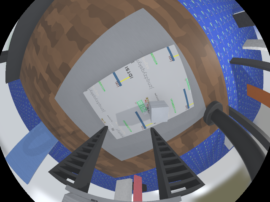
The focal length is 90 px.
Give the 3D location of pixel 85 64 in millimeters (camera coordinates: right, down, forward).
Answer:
(-125, -92, 186)

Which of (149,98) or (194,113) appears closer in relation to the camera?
(149,98)

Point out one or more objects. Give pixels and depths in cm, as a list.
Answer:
- block (159, 111): 17.5 cm
- book (140, 88): 19.6 cm

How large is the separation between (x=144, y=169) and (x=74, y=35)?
60.0 centimetres

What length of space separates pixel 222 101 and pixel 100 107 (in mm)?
415

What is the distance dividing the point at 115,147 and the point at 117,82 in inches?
9.07

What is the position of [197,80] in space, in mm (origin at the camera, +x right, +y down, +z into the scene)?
(170, -56, 195)

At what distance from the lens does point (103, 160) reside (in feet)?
1.089

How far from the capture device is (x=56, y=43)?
6.09 inches

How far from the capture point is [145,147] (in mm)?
281

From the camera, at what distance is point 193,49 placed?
0.165 metres

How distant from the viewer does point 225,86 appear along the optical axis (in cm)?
19.3

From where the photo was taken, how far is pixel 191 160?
1534 millimetres

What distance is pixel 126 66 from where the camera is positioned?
0.178 meters

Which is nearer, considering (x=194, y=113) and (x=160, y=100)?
(x=160, y=100)

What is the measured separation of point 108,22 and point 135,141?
353 millimetres

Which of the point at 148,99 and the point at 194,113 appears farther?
the point at 194,113

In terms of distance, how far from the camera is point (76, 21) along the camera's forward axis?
5.34 inches
